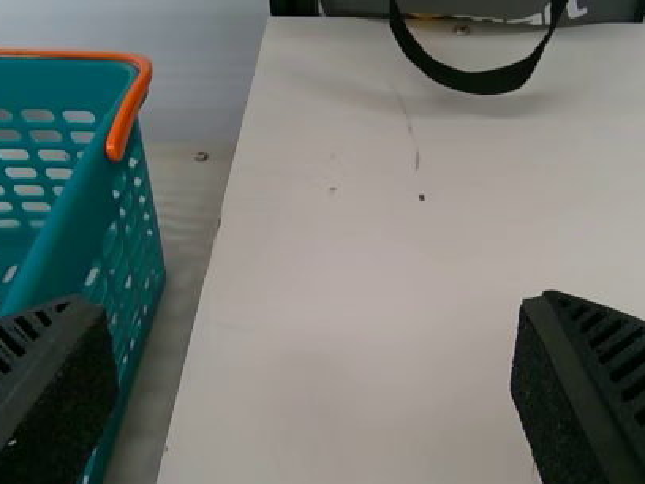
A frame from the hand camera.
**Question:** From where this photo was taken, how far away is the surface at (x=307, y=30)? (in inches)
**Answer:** The camera is 21.1 inches from the surface at (x=307, y=30).

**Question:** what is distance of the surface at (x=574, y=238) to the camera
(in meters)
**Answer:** Approximately 0.369 meters.

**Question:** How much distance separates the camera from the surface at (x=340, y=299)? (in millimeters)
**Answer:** The camera is 348 millimeters from the surface at (x=340, y=299).

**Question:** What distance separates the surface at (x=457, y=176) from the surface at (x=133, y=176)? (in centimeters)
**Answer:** They're about 21.7 centimeters apart.

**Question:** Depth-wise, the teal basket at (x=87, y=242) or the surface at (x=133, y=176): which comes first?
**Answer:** The nearer one is the teal basket at (x=87, y=242).

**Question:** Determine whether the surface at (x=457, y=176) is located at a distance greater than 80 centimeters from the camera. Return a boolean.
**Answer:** false

